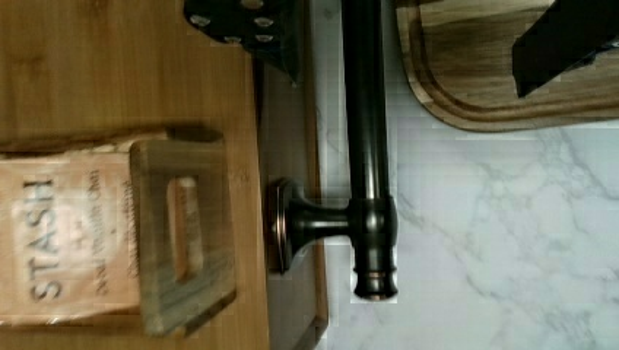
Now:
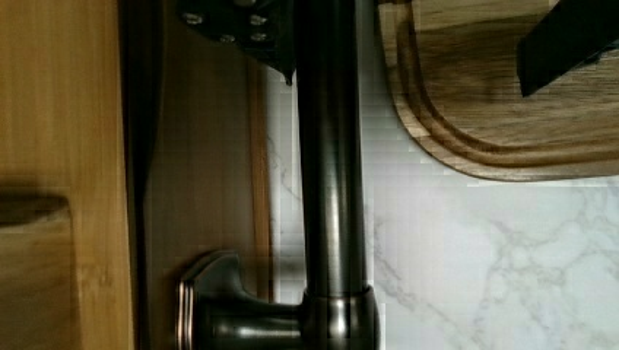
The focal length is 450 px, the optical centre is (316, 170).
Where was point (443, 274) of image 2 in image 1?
[443, 202]
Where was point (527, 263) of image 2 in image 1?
[504, 192]
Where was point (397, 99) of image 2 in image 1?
[410, 76]
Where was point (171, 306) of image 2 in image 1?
[273, 205]
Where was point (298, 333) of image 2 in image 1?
[346, 223]
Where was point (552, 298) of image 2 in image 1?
[522, 216]
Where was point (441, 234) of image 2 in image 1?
[442, 173]
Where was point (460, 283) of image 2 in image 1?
[456, 208]
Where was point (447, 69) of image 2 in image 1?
[445, 54]
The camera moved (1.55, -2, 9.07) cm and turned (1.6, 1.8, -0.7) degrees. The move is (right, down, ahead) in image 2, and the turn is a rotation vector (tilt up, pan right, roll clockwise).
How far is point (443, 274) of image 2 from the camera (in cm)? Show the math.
Match in image 1: (443, 202)
Lens distortion: small
Without the rotation = (443, 202) rotated by (-1.6, -1.8, 0.7) degrees = (428, 216)
Disparity in y = 216 − 274 = -58 px
Pixels from centre = 216 − 170 = 46 px
Depth = (focal length × move down − pixels from centre × move ahead) ÷ disparity = (450 × (-2) − 46 × 9.07) ÷ (-58) = (-900 − 417.22) ÷ (-58) = -1317.22 ÷ (-58) = 22.7 cm
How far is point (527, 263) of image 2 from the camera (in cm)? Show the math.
Match in image 1: (504, 192)
Lens distortion: small
Without the rotation = (504, 192) rotated by (-1.6, -1.8, 0.7) degrees = (488, 206)
Disparity in y = 206 − 263 = -57 px
Pixels from centre = 206 − 170 = 36 px
Depth = (focal length × move down − pixels from centre × move ahead) ÷ disparity = (450 × (-2) − 36 × 9.07) ÷ (-57) = (-900 − 326.52) ÷ (-57) = -1226.52 ÷ (-57) = 21.5 cm
